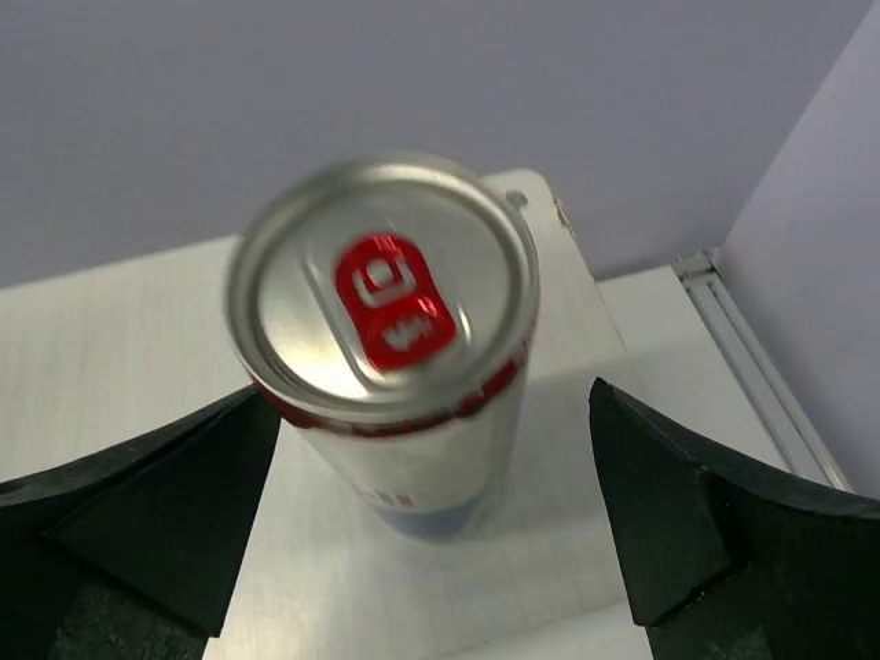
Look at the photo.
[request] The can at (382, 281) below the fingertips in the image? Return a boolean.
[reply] false
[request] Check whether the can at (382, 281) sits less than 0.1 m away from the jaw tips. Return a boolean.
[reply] true
